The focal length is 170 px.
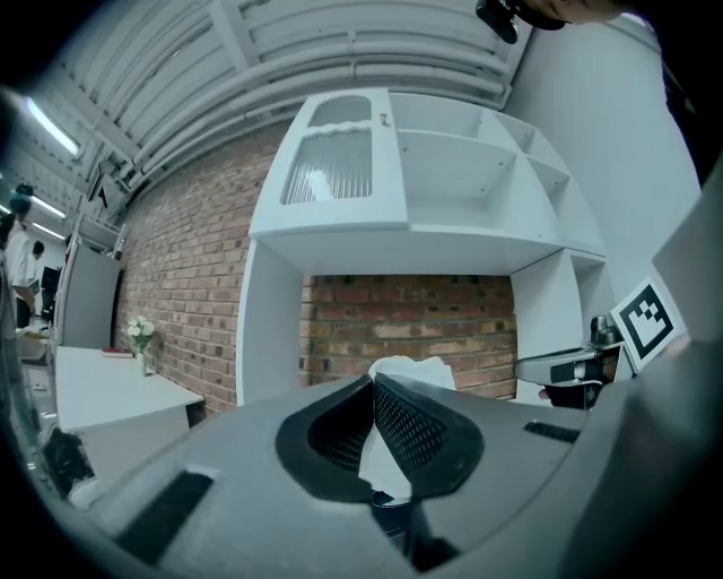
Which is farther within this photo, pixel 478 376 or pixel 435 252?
pixel 478 376

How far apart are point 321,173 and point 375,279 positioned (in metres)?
0.36

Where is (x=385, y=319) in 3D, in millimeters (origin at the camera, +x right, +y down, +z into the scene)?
(66, 94, 544)

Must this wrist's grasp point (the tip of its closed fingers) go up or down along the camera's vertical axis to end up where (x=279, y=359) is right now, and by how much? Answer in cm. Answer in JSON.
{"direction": "down", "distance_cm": 10.7}

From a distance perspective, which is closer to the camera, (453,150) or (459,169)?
(453,150)

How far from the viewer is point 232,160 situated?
2.672ft

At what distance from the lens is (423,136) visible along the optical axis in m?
0.35

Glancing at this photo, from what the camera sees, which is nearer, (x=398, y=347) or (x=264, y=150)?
(x=398, y=347)

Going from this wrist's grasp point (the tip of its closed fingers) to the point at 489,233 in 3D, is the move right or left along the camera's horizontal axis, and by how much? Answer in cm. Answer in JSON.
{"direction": "right", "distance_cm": 22.3}

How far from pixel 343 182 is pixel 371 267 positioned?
21.8 cm

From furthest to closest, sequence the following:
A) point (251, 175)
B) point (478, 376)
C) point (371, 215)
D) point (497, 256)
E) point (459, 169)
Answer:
point (251, 175)
point (478, 376)
point (459, 169)
point (497, 256)
point (371, 215)

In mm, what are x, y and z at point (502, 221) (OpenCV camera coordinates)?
(464, -236, 466)

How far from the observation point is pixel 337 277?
583mm

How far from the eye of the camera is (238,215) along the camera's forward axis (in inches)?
26.96

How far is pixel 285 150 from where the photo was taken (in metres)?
0.33

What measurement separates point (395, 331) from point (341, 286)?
0.768 ft

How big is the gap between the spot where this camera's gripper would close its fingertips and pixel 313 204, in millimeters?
285

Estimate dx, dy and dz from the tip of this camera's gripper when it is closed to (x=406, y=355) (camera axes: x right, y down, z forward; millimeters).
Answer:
(121, 154, 406)

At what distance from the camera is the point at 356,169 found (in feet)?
1.00

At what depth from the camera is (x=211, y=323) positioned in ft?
1.91

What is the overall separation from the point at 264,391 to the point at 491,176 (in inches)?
34.74

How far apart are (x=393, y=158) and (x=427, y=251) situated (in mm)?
205

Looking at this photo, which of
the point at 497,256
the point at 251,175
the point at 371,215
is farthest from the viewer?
the point at 251,175

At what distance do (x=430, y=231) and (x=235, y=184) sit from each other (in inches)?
43.01

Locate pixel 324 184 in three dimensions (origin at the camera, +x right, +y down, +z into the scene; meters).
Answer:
(-0.081, -0.210, 0.303)

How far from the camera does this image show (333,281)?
58.2 centimetres

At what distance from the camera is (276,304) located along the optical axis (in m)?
0.36
